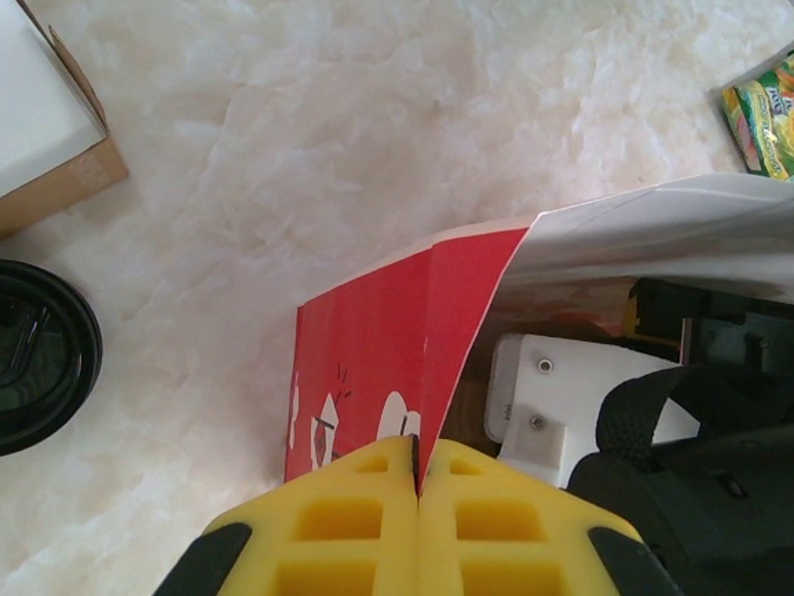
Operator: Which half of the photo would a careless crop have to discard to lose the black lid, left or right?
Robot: Left.
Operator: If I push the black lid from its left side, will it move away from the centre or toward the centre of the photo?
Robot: Toward the centre.
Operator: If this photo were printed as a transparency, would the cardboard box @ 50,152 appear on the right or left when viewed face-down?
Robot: Right.
